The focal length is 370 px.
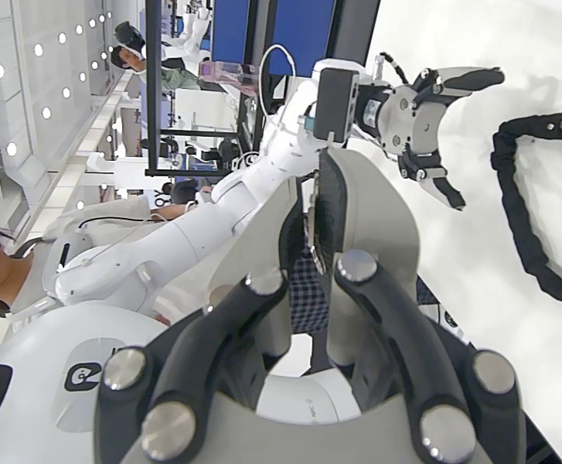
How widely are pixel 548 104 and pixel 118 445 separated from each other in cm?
49.2

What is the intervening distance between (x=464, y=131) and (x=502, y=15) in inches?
6.59

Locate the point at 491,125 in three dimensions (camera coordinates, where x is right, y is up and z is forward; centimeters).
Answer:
(28.4, 14.2, 46.3)

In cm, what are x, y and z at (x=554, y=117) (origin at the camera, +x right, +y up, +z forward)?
(29.9, 12.3, 35.8)

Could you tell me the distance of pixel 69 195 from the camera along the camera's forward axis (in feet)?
15.597

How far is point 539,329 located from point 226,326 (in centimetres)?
47.8

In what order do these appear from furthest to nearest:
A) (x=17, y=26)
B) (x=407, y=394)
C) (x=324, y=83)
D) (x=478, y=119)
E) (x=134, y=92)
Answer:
(x=134, y=92), (x=17, y=26), (x=478, y=119), (x=324, y=83), (x=407, y=394)

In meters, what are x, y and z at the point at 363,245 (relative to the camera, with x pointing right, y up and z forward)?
(0.021, -0.004, 0.100)

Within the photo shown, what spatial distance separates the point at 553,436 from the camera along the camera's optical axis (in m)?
0.413

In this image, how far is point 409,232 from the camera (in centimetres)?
9.9

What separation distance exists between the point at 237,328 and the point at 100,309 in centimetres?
46.2

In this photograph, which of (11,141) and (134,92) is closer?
(11,141)

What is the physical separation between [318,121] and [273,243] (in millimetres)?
265

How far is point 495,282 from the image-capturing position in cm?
48.1

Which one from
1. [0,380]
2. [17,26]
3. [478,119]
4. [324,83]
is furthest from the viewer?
[17,26]

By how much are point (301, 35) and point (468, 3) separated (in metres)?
1.716

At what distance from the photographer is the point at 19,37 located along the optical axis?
14.099 feet

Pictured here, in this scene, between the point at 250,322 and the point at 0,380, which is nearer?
the point at 250,322

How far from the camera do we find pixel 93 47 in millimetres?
5617

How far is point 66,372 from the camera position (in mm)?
392

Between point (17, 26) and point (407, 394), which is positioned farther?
point (17, 26)

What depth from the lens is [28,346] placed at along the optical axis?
426mm

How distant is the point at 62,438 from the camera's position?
0.348 meters
